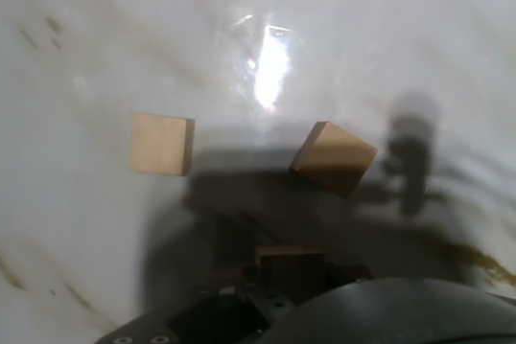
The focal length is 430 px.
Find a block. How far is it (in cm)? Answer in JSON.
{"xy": [334, 158], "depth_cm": 22.0}
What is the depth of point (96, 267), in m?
0.267
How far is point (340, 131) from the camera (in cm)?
21.8
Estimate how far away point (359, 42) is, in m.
0.241
